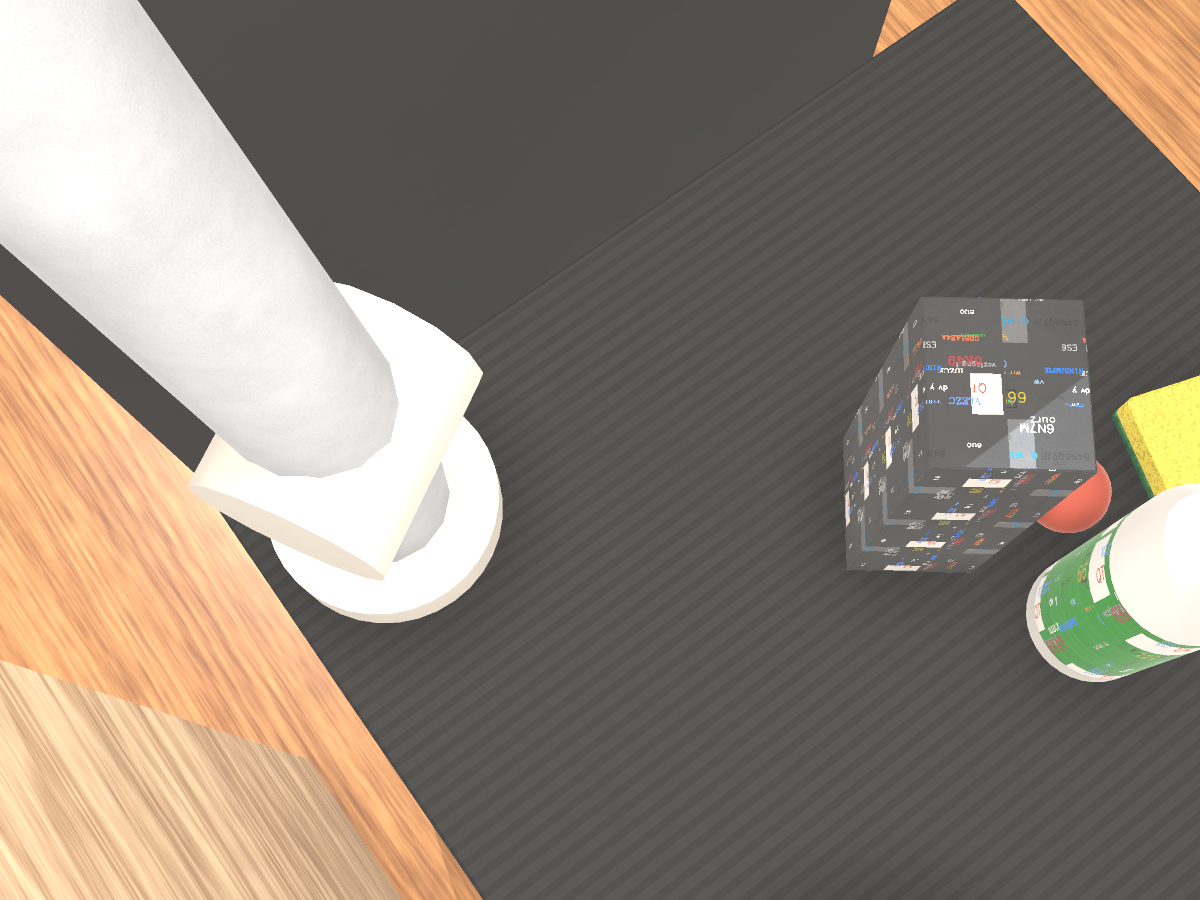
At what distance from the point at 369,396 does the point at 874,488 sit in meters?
0.251

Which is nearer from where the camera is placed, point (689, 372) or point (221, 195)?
point (221, 195)

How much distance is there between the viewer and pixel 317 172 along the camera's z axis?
0.667 m

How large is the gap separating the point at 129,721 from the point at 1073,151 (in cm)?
69.4

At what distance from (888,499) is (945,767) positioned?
0.542ft

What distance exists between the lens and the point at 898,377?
23.29 inches

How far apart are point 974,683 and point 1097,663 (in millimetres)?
66

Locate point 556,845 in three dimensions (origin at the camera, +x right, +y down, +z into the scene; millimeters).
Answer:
(-22, 196, 678)

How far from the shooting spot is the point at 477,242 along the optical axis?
2.776 ft

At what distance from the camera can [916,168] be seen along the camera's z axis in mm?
782

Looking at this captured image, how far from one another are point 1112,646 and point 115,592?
4.020ft

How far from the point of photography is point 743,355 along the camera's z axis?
0.751 metres

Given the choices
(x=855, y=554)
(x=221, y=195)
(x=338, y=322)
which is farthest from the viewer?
(x=855, y=554)

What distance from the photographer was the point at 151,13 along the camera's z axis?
0.507 metres

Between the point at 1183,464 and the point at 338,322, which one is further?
the point at 1183,464

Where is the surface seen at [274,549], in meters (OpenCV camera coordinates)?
(-0.164, 0.050, 0.690)

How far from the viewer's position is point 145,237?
0.365m

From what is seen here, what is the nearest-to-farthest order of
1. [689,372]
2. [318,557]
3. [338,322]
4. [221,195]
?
[221,195], [338,322], [318,557], [689,372]

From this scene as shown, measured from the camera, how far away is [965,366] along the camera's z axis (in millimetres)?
541

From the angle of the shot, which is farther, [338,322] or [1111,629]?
[1111,629]

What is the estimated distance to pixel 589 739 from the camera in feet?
2.272

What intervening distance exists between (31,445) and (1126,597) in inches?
53.81

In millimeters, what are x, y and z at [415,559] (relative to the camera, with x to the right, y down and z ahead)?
(-92, 55, 684)
